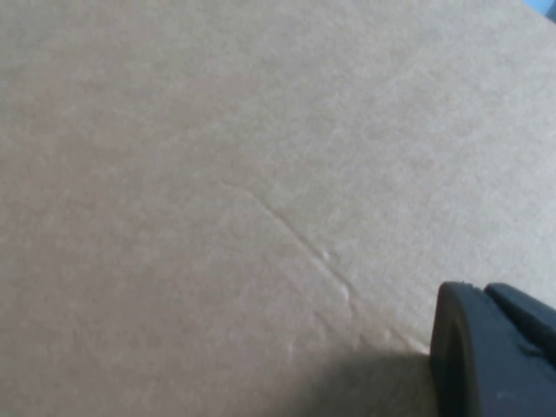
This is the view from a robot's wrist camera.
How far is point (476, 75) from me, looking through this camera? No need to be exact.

around 19cm

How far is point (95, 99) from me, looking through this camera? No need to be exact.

around 15cm

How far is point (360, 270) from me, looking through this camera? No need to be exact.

around 13cm

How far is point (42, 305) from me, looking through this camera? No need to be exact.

around 11cm

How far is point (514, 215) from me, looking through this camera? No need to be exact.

around 16cm

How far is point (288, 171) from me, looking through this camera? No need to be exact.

around 15cm

